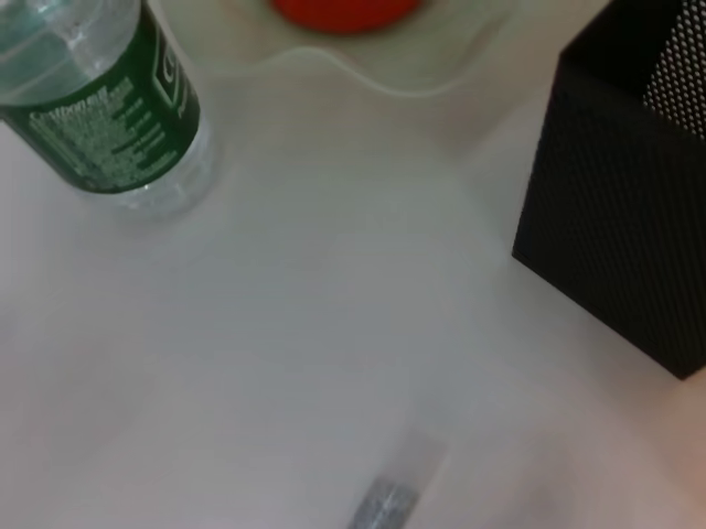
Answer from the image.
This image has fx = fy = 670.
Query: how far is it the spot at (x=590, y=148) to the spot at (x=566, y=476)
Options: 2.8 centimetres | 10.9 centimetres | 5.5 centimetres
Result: 10.9 centimetres
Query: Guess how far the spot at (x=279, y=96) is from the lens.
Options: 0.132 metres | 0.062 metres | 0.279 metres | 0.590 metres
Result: 0.279 metres
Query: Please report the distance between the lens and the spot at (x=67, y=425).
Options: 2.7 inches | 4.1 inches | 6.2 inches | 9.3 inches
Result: 9.3 inches
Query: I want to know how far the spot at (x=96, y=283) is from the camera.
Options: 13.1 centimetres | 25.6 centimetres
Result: 25.6 centimetres
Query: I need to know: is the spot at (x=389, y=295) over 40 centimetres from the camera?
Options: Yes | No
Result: No
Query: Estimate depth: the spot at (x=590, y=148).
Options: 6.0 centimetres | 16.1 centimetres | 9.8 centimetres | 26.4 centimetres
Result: 16.1 centimetres
